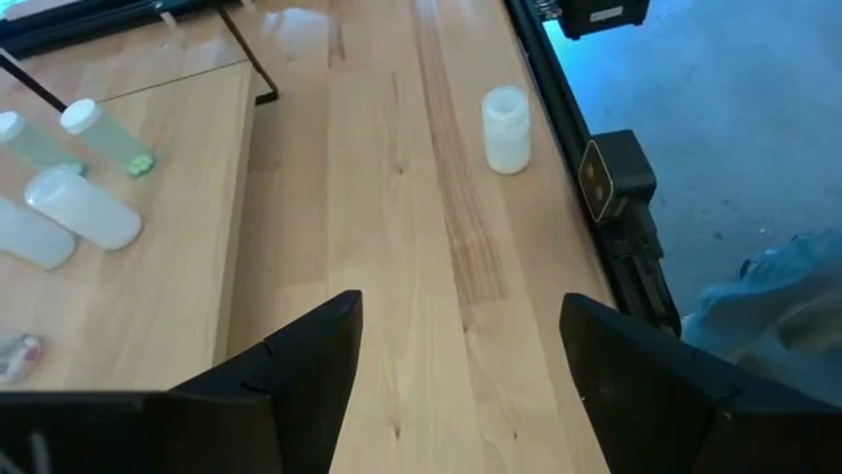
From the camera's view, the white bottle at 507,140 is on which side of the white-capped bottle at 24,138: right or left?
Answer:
right
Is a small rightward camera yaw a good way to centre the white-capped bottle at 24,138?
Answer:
no
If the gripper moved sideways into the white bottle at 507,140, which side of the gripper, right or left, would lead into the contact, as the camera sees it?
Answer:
right
